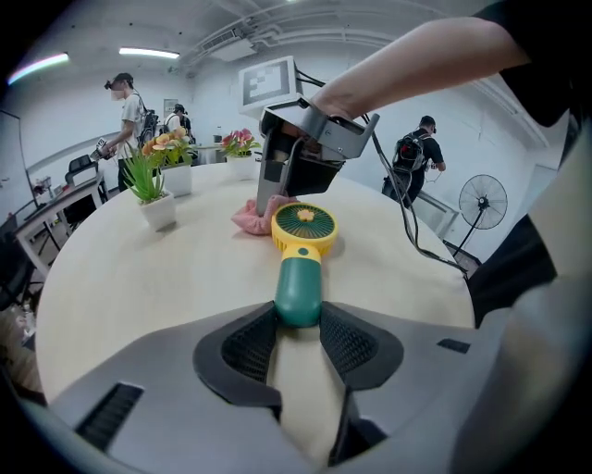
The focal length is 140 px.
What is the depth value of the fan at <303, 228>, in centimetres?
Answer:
About 14 centimetres from the camera.
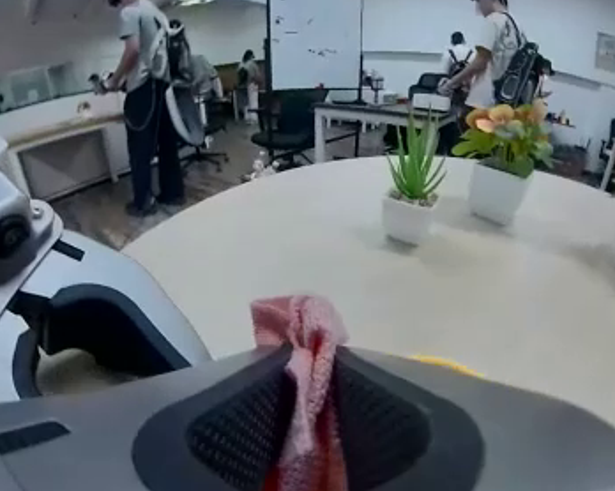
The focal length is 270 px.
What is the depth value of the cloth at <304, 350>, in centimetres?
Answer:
About 10 centimetres from the camera.
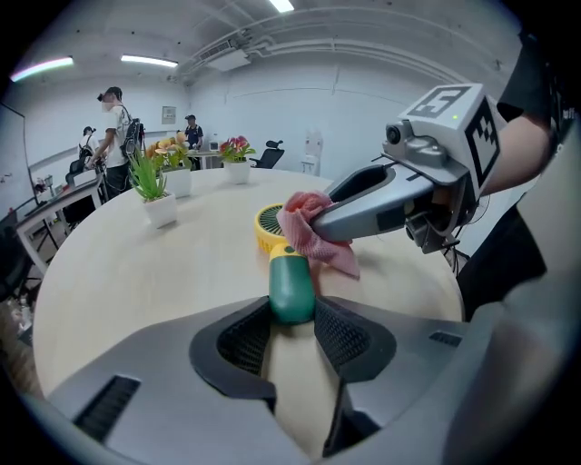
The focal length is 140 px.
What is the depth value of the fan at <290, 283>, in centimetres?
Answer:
About 11 centimetres from the camera.
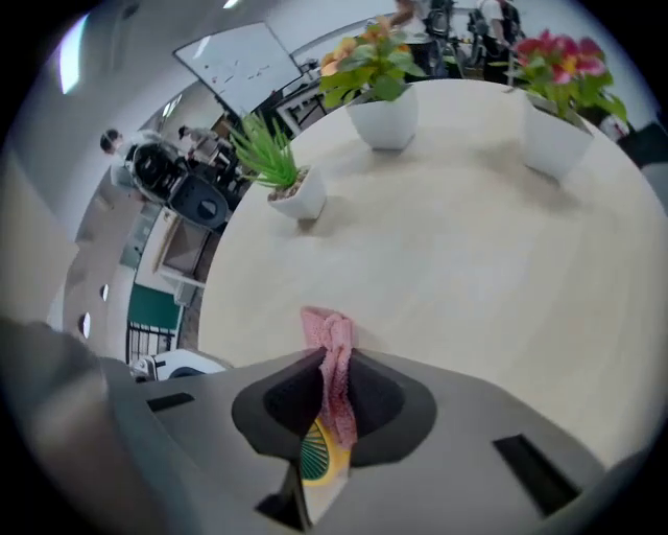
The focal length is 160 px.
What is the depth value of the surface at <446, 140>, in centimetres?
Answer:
About 15 centimetres from the camera.
